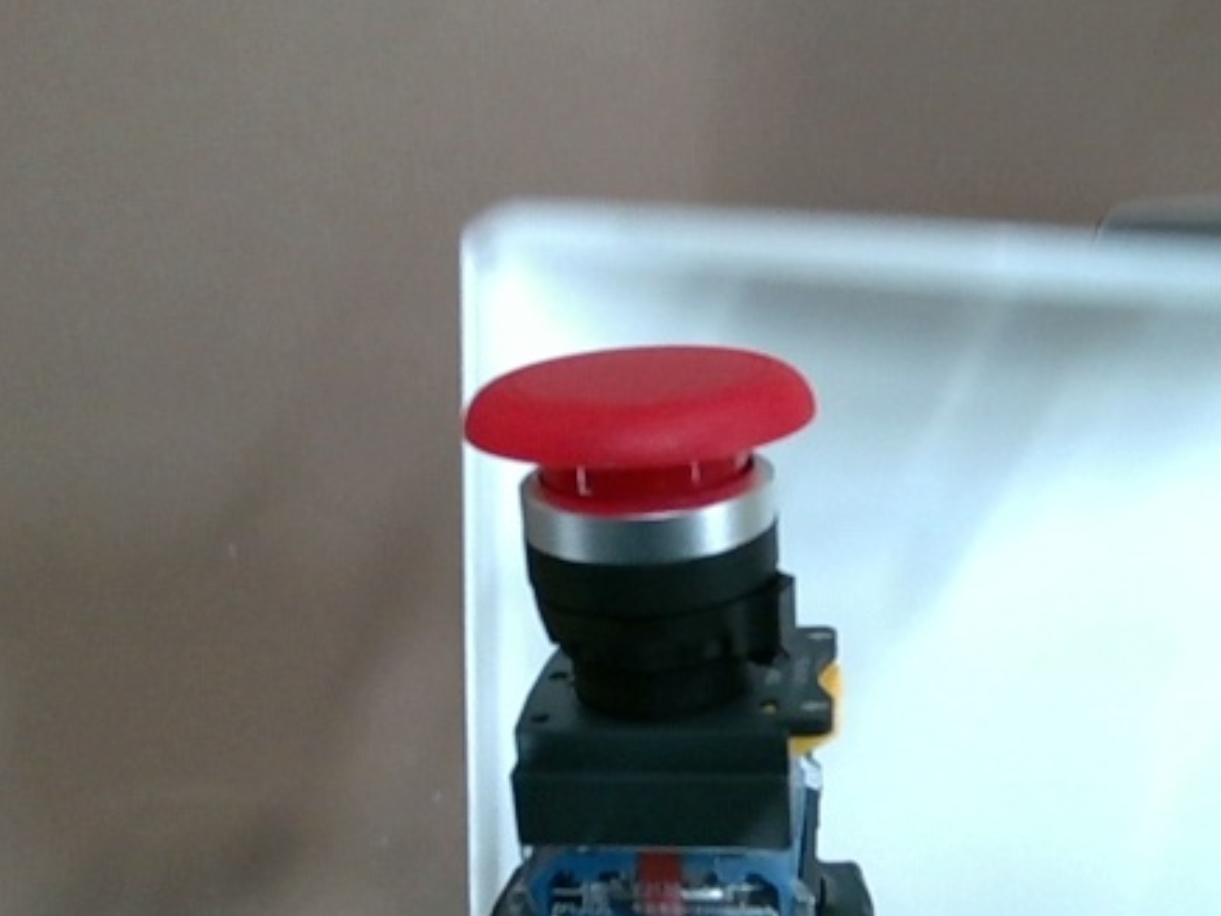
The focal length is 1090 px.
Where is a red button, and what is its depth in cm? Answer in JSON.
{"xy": [628, 429], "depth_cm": 11.3}
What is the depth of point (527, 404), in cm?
12.0
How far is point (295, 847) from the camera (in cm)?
38.0
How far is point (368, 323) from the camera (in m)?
0.330
